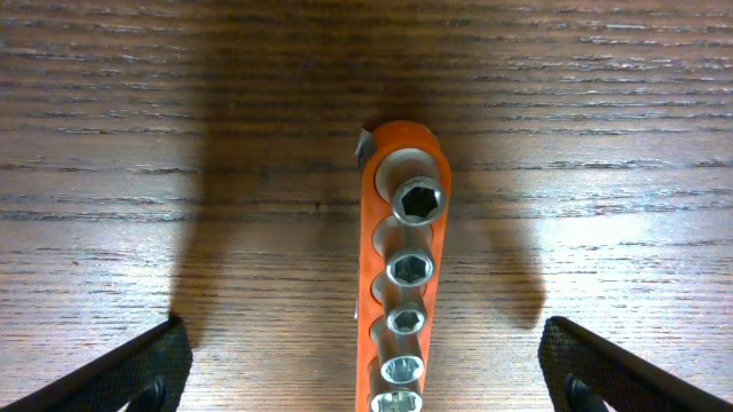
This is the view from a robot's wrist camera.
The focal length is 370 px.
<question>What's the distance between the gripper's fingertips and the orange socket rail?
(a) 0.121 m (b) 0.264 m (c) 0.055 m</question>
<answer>(c)</answer>
